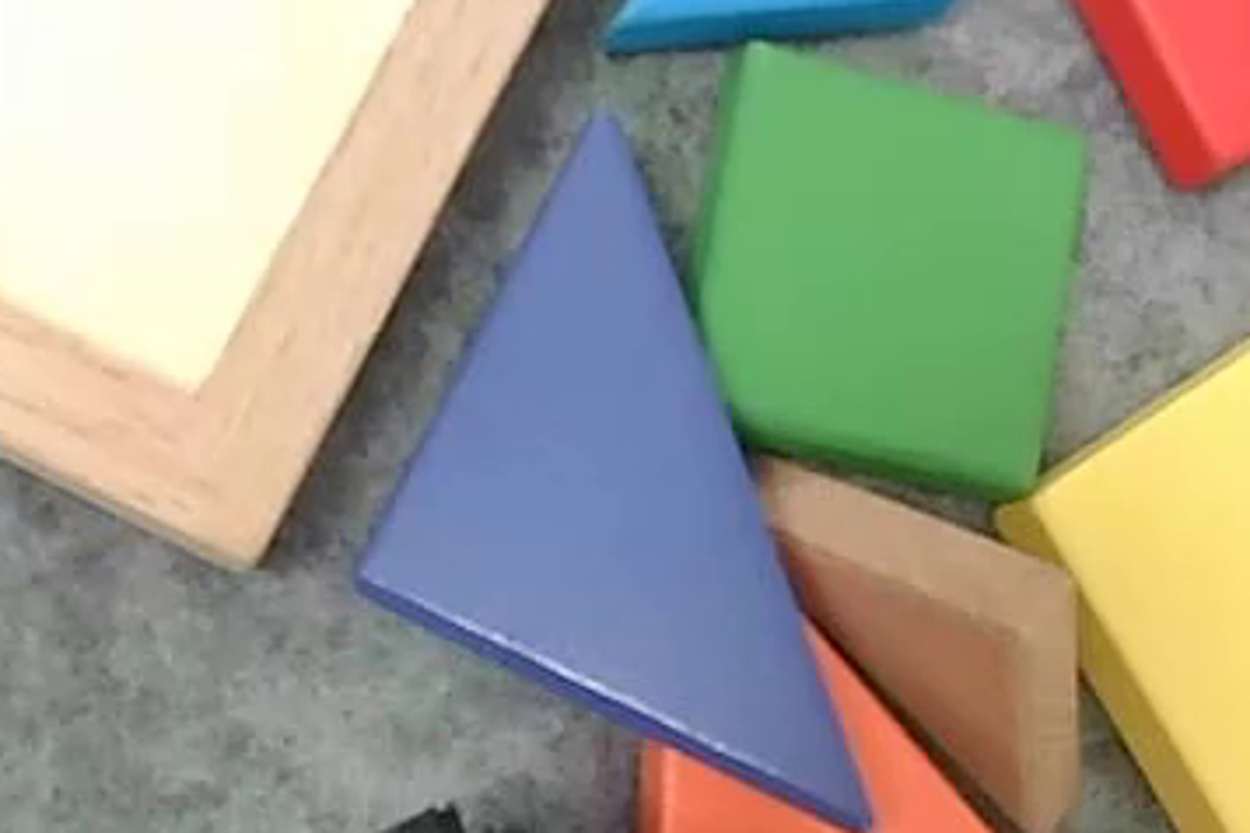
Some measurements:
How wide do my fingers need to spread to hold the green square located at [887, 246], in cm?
3.6

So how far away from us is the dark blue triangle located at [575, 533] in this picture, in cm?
13.2

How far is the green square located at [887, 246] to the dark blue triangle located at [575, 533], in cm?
4.3

